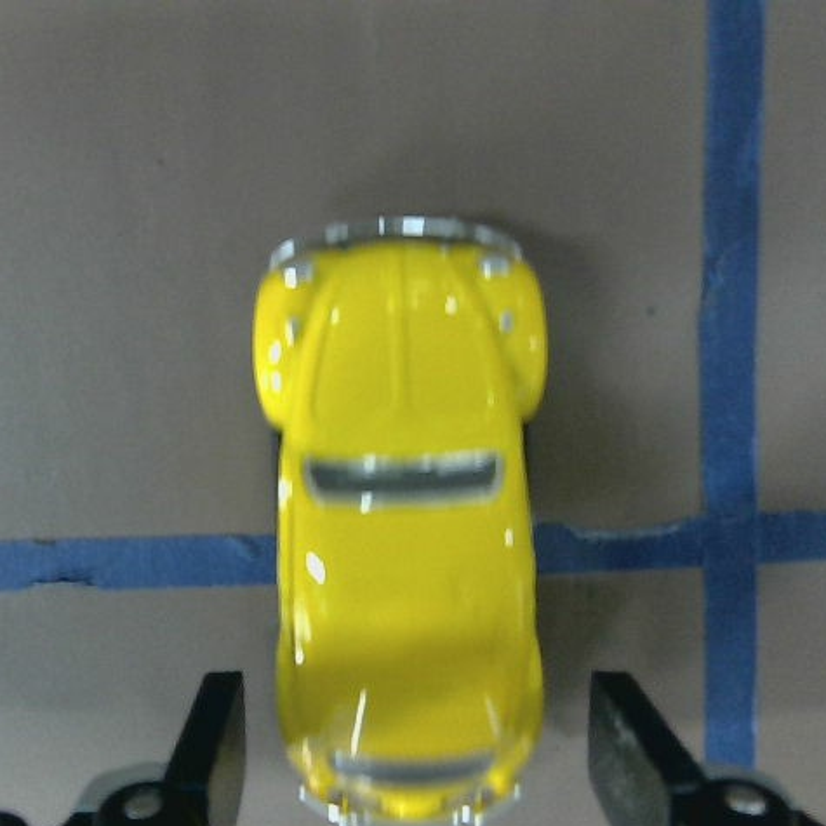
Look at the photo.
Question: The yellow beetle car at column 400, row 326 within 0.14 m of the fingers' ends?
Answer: Yes

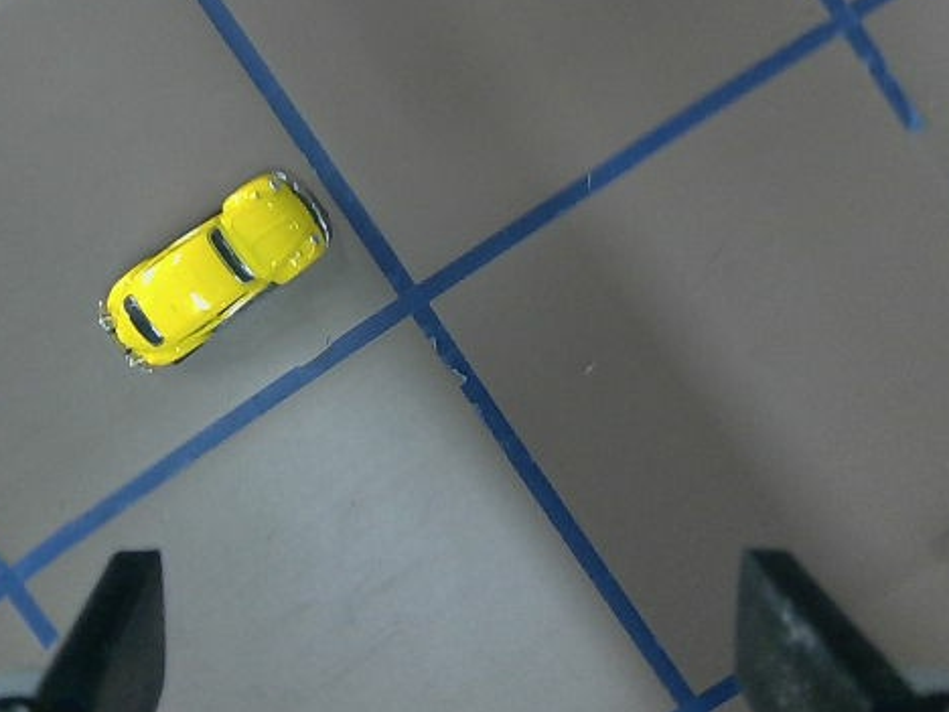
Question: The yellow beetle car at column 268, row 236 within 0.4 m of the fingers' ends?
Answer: Yes

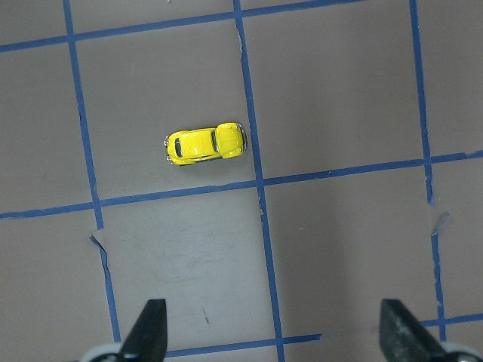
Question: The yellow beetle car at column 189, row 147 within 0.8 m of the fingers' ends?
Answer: Yes

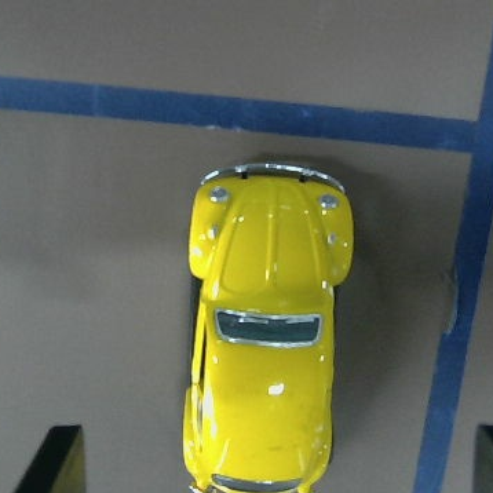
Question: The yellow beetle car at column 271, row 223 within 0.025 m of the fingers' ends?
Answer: No

